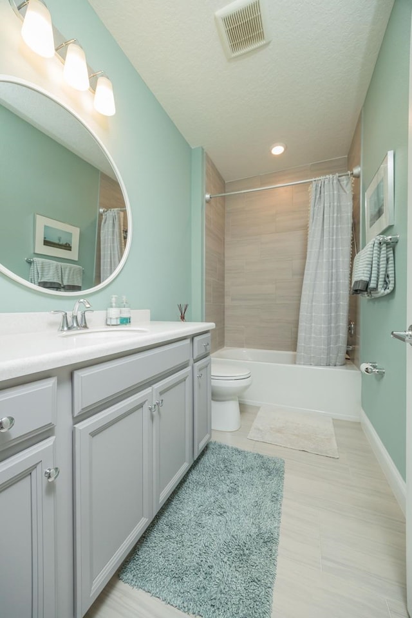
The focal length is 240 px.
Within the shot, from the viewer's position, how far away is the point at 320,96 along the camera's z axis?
1823 mm

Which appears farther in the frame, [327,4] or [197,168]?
[197,168]

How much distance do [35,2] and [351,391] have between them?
112 inches

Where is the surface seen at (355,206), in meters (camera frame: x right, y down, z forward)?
(1.39, -0.96, 2.28)

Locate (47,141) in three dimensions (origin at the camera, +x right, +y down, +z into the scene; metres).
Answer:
(-0.70, -0.74, 1.07)

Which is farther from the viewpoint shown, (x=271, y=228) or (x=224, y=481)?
(x=271, y=228)

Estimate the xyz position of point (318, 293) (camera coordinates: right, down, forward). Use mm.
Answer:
(1082, -152, 2342)

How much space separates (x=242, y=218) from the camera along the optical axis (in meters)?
3.04

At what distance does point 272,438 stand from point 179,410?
0.93 metres

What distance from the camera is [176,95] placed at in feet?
5.98

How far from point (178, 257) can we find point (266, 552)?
192 centimetres

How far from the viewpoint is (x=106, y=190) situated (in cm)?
137

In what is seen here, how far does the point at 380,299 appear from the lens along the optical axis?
4.91ft

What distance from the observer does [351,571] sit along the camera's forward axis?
869mm

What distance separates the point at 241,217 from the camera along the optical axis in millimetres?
3049

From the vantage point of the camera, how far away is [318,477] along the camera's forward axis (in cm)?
135

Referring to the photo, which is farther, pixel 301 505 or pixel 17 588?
pixel 301 505

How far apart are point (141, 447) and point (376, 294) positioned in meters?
1.45

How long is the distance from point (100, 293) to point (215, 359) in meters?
1.44

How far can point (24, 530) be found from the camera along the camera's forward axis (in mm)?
509

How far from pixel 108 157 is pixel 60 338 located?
1.08m

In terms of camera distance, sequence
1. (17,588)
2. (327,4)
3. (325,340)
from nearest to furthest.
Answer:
(17,588)
(327,4)
(325,340)

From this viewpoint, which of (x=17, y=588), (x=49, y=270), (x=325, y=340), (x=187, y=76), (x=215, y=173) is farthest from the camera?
(x=215, y=173)
